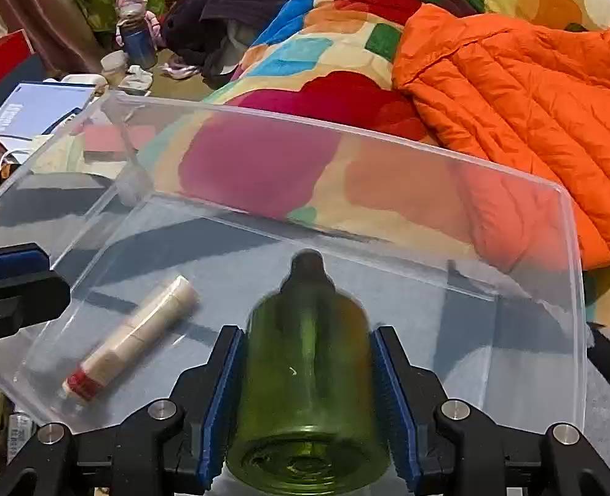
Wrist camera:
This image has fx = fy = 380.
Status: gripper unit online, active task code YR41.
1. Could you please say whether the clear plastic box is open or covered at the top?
Open at the top.
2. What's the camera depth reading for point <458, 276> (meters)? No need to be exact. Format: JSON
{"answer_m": 0.20}
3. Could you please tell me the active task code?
The active task code is YR41.
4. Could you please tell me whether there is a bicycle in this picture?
No, there isn't.
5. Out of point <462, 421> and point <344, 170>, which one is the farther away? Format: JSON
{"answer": "point <344, 170>"}
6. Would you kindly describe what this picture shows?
A gripper holds a green bottle over a clear plastic box containing a pale tube with a red end, with a colourful blanket and a puffy orange item behind it.
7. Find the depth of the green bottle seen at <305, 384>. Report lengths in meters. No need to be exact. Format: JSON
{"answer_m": 0.09}
